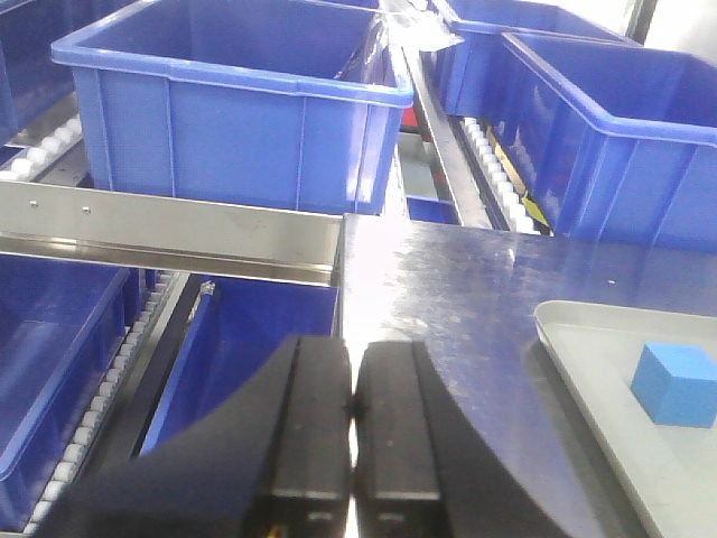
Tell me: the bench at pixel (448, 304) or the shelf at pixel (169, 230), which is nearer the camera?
The bench.
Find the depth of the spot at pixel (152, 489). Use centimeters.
It's about 6.3 centimeters away.
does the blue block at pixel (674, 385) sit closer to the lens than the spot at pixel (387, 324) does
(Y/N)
Y
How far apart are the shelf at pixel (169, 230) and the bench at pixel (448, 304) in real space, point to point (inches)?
Roughly 13.3 inches in a straight line.
